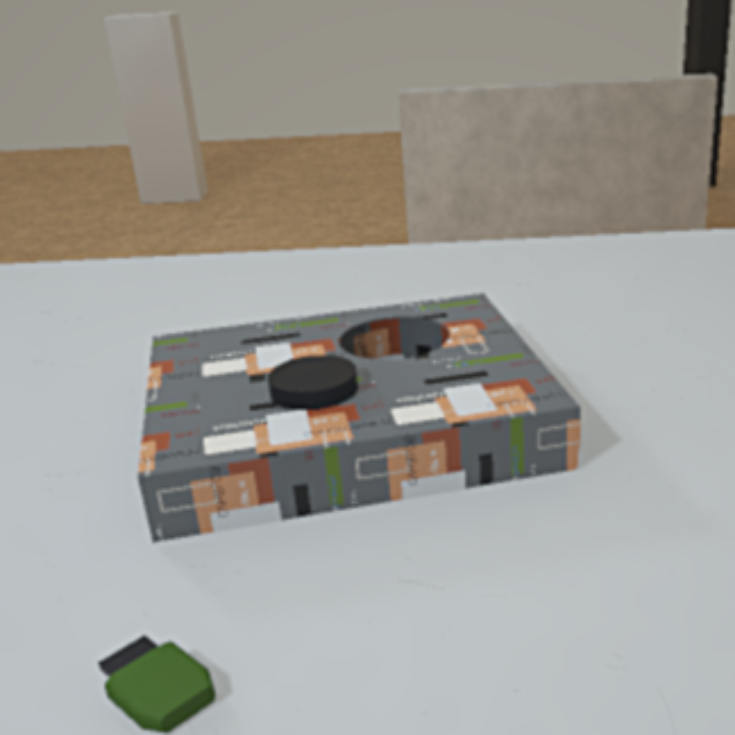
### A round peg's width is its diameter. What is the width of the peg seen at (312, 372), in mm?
32

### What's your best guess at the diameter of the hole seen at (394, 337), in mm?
46

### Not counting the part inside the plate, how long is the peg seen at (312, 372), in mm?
8

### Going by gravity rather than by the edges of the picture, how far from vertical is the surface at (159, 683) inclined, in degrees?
89

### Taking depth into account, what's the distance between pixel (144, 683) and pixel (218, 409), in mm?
119

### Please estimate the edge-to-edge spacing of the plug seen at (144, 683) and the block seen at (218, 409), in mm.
54

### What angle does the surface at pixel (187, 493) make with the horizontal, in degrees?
90

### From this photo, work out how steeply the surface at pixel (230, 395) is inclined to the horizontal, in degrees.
0

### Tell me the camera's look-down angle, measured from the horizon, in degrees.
24

